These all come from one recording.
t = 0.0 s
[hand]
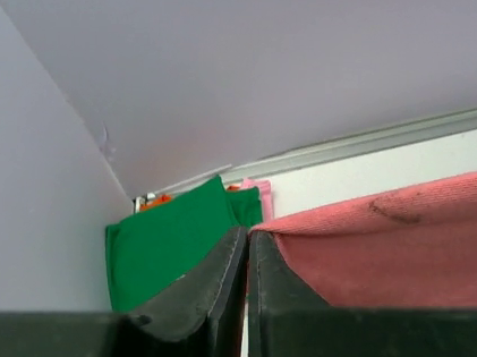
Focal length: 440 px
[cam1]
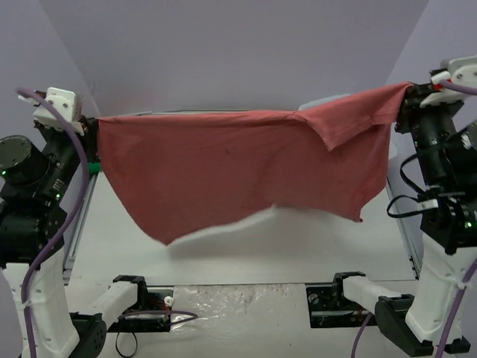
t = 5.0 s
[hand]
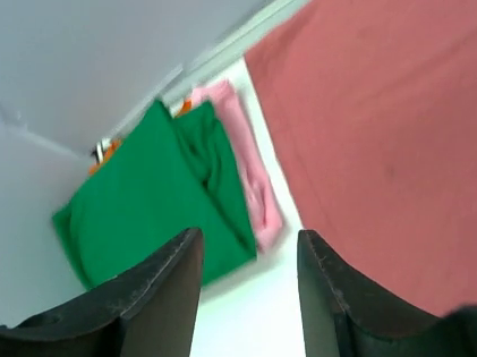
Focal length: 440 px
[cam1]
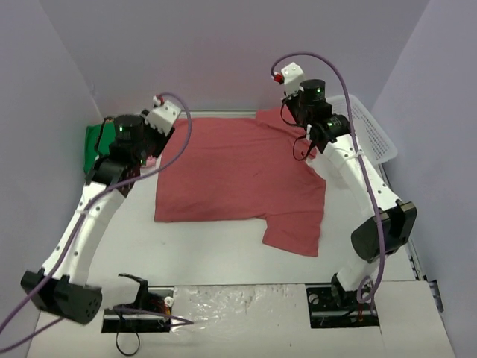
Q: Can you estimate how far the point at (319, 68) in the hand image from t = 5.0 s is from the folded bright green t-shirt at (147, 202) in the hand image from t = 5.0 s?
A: 25.1 centimetres
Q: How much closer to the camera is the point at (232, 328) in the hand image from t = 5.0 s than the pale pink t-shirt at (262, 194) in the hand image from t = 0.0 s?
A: 29.7 centimetres
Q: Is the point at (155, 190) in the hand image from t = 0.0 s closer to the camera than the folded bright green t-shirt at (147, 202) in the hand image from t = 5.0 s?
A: no
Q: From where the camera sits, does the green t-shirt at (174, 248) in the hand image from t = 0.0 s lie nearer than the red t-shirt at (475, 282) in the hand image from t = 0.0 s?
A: no
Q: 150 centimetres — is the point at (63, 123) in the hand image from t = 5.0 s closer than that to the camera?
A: yes
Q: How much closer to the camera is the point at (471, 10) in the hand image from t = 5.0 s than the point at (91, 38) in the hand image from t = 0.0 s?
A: 23.5 centimetres
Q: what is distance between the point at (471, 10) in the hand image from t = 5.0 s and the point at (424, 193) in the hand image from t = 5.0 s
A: 19.0 centimetres
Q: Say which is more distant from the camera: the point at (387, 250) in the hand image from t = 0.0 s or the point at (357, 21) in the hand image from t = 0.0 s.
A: the point at (357, 21) in the hand image from t = 0.0 s
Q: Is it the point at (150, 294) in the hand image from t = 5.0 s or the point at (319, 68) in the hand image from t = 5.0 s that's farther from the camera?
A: the point at (319, 68) in the hand image from t = 5.0 s
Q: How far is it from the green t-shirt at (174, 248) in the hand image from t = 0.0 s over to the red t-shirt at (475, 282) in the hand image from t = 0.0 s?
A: 59.4 centimetres
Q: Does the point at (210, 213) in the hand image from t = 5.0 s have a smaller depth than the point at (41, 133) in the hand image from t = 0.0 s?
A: yes
